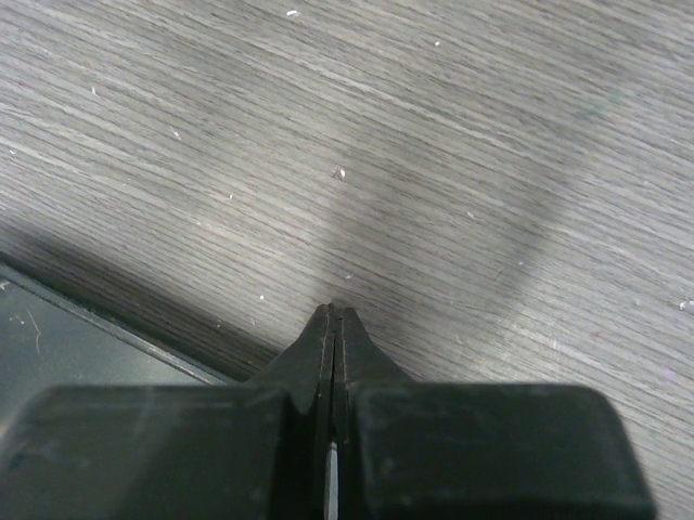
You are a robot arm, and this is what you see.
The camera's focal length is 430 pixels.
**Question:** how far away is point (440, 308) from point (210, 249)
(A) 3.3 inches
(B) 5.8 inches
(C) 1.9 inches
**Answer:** (A)

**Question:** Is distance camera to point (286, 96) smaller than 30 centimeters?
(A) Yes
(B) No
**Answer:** (A)

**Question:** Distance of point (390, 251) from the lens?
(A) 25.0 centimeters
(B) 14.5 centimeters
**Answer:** (B)

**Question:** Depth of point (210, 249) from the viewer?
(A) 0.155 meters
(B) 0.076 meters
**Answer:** (A)

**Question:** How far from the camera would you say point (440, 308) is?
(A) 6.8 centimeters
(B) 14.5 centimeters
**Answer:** (B)

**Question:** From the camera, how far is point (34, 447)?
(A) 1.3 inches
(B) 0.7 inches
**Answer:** (A)

